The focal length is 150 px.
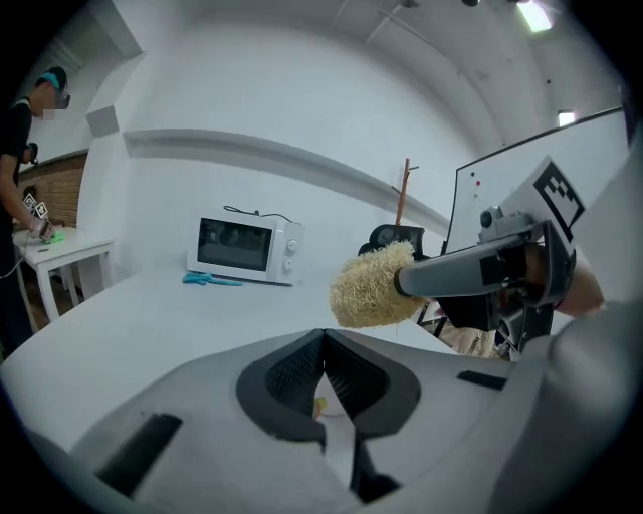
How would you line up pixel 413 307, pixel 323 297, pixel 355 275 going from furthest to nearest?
pixel 323 297
pixel 355 275
pixel 413 307

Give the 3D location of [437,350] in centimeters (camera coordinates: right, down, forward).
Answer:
(32.8, 27.0, 32.2)

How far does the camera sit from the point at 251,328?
31.6 cm

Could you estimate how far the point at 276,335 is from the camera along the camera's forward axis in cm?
31.5

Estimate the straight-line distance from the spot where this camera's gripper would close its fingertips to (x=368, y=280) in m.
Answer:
0.049

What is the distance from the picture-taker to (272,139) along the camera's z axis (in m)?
0.742

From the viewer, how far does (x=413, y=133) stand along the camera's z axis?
101.2 centimetres

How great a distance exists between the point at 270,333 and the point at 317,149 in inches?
39.03

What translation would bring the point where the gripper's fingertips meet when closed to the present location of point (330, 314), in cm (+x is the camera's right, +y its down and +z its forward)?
(2.1, 13.4, 34.8)

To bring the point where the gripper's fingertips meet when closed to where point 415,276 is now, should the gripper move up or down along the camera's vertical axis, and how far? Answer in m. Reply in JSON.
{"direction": "up", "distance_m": 0.037}

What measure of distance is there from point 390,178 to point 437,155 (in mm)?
786

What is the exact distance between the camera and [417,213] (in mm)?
1311

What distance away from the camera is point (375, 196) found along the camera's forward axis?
44.96 inches

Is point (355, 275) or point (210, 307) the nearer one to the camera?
point (355, 275)

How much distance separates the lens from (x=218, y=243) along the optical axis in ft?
1.592

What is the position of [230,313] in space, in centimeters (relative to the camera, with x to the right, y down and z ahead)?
(-23.2, 15.1, 34.3)

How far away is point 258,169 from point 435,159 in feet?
5.242

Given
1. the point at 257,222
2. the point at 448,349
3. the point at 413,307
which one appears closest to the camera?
the point at 413,307

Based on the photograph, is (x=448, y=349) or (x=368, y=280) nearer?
(x=368, y=280)

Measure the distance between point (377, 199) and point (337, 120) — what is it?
25.95 inches

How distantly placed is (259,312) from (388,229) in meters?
0.787

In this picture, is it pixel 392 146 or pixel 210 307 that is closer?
pixel 210 307

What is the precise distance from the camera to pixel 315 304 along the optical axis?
50.9 cm

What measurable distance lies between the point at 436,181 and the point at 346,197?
97.2 cm

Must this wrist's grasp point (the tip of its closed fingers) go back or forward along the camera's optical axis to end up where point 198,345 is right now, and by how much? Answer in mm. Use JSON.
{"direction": "forward", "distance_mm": 105}

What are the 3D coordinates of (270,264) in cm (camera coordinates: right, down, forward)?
(-18.7, 3.4, 54.8)

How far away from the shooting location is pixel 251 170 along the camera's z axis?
86.3 centimetres
